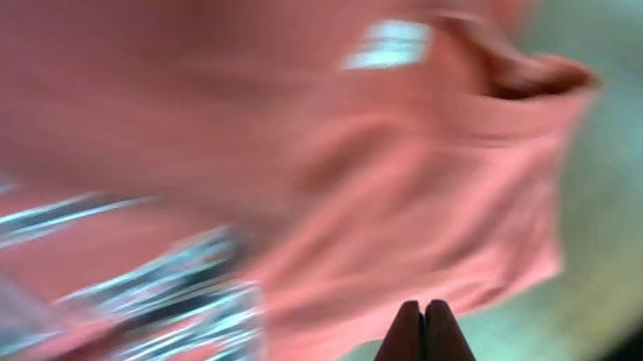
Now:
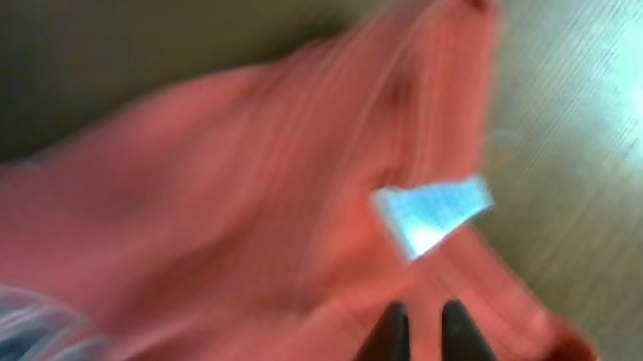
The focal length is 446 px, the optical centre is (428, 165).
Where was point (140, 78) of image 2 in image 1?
out of view
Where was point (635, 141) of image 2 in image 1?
out of view
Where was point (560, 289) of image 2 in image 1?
[578, 16]
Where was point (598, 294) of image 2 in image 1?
[614, 32]
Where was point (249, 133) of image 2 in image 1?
out of view
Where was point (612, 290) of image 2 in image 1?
[629, 30]
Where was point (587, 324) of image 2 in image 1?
[594, 65]
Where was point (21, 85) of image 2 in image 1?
out of view
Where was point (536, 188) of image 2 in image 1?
out of view
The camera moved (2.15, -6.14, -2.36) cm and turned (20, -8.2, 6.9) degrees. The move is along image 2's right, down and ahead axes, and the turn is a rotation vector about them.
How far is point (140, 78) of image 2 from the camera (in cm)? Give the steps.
In image 1: out of view, so can't triangulate
Depth ≈ 16.0 cm
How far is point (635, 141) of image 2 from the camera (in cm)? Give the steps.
In image 1: out of view, so can't triangulate
Depth ≈ 19.3 cm
